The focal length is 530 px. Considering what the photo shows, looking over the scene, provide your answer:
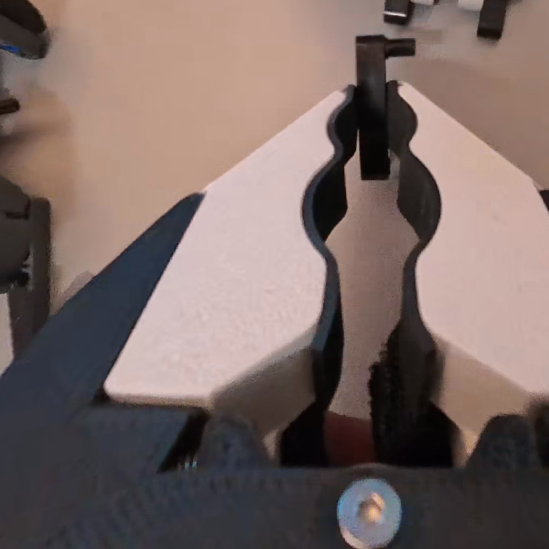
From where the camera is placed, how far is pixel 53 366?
77 millimetres

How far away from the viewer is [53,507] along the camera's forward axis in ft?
0.215

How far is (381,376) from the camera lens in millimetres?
168

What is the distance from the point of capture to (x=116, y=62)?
0.636 feet

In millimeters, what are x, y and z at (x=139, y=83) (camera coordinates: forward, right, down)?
(191, -47, -70)

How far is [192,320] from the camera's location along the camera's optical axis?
0.079m

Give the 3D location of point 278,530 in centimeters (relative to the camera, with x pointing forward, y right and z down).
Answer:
(5.6, 0.1, 2.2)

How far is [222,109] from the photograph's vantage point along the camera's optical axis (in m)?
0.183

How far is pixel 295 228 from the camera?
8.8 centimetres

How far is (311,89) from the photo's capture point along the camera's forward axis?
0.174 meters

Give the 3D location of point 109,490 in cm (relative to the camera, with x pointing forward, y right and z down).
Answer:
(6.5, -1.5, 2.0)

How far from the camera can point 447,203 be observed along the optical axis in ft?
0.287
